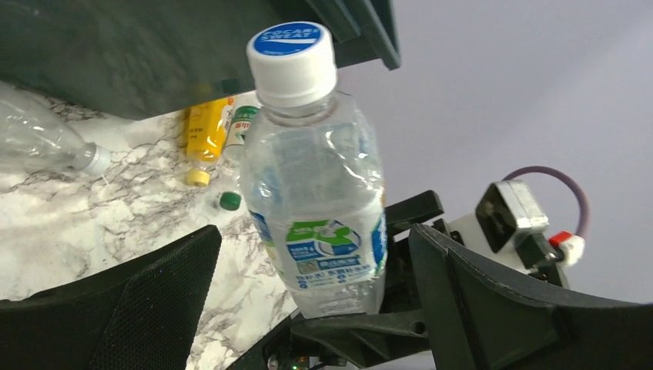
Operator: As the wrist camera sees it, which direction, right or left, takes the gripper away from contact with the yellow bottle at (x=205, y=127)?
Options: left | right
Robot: right
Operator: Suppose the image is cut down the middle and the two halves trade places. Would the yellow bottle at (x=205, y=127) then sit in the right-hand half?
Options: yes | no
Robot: yes
